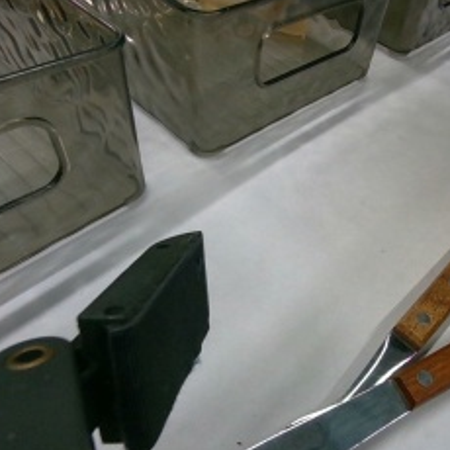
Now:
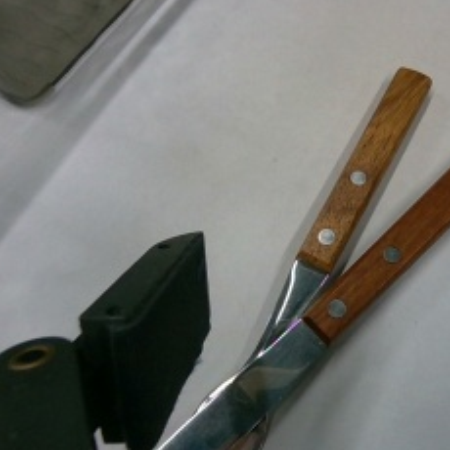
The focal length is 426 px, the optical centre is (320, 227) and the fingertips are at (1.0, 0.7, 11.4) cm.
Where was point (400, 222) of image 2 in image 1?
out of view
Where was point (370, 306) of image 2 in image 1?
out of view
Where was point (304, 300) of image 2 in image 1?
[395, 364]
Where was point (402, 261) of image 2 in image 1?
out of view
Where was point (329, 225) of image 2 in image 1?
[426, 310]
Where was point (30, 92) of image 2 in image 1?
[206, 147]
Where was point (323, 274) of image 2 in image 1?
[414, 349]
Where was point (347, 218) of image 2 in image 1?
[441, 309]
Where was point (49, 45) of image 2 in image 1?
[231, 121]
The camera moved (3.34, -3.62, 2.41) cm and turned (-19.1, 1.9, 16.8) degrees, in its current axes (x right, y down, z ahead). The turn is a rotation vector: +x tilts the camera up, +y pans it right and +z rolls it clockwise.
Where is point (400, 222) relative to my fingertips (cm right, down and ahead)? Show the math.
In image 1: out of view, so can't triangulate
Depth ≈ 15.2 cm
Right of the camera = (x − centre x) × depth ÷ focal length = (400 − 320) × 15.2 ÷ 426 = 2.9 cm
Down from the camera = (y − centre y) × depth ÷ focal length = (222 − 227) × 15.2 ÷ 426 = -0.2 cm
From the fingertips = (right, down, depth) − fingertips = (2.9, -0.2, 15.2) − (1.0, 0.7, 11.4) = (1.9, -0.9, 3.8) cm
Between the fingers? no
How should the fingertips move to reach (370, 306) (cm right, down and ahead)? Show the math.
In image 1: out of view, so can't triangulate
Depth ≈ 14.3 cm
Right of the camera = (x − centre x) × depth ÷ focal length = (370 − 320) × 14.3 ÷ 426 = 1.7 cm
Down from the camera = (y − centre y) × depth ÷ focal length = (306 − 227) × 14.3 ÷ 426 = 2.7 cm
From the fingertips = (right, down, depth) − fingertips = (1.7, 2.7, 14.3) − (1.0, 0.7, 11.4) = (0.7, 2.0, 2.9) cm
Between the fingers? no
